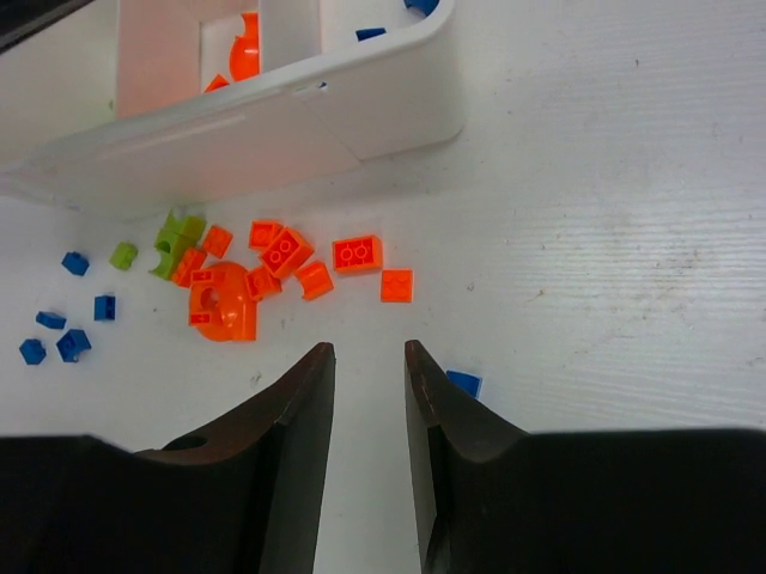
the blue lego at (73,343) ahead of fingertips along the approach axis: 8.9 cm
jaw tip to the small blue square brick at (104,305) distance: 23.0 cm
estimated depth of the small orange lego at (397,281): 24.0 cm
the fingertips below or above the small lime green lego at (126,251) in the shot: Below
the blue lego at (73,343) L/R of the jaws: Left
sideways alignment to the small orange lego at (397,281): Right 1.2 cm
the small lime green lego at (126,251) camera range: 30.1 cm
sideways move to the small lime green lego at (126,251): Left 16.0 cm
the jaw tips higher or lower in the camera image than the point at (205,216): Lower
